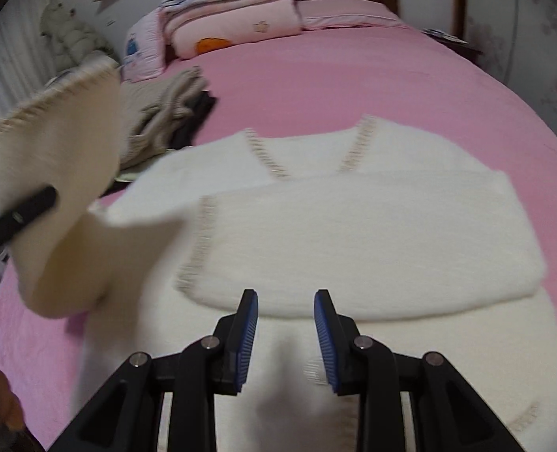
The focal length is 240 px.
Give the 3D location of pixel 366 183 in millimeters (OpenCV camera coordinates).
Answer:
(102, -51, 268)

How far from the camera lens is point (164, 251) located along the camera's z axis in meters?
0.255

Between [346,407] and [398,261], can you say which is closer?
[346,407]

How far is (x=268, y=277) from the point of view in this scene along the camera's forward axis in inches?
8.48

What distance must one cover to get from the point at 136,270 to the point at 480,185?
44.1cm

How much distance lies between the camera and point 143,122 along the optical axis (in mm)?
332

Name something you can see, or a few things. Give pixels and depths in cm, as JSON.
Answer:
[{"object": "white fluffy cardigan", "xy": [390, 277], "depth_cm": 19.4}, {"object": "pink bed", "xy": [363, 80], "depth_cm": 47.9}]

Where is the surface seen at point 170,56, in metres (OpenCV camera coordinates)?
(-0.584, -0.911, 0.970)

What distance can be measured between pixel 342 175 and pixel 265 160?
108mm

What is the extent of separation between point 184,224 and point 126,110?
0.337 meters

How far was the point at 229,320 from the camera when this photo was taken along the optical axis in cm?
9.6

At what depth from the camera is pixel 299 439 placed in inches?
4.89

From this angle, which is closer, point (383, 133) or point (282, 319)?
point (282, 319)

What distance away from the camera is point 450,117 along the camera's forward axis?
352 millimetres

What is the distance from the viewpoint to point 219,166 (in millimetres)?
327

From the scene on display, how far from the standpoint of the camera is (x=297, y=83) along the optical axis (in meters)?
0.506

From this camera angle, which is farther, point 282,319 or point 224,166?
point 224,166

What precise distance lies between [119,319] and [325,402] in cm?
22.4
